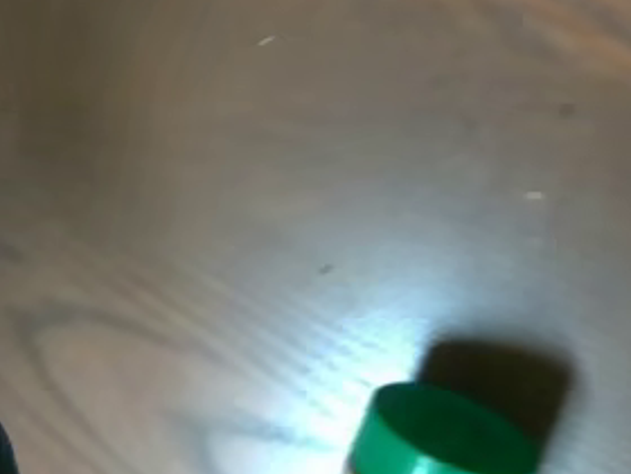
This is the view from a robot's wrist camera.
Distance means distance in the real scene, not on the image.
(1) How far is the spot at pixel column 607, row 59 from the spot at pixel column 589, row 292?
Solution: approx. 8.9 centimetres
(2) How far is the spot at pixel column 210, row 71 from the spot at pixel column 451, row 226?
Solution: approx. 13.3 centimetres
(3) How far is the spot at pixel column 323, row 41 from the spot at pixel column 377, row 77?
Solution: approx. 3.0 centimetres
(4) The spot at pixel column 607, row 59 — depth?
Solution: approx. 26.7 centimetres
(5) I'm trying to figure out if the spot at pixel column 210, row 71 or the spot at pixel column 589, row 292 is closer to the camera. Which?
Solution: the spot at pixel column 589, row 292
